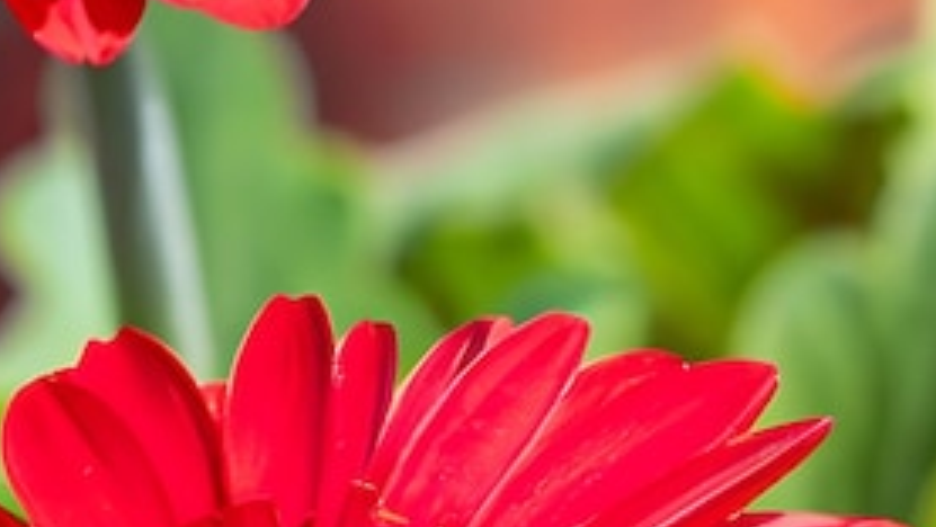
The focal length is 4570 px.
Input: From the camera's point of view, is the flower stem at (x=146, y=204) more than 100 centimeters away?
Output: No
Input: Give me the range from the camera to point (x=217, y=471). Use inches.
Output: 13.8 inches from the camera.
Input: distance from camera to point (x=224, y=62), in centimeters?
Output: Roughly 67.4 centimeters.
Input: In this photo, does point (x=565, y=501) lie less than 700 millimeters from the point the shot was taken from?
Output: Yes
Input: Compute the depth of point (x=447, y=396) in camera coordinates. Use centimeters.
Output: It's roughly 34.1 centimeters from the lens.
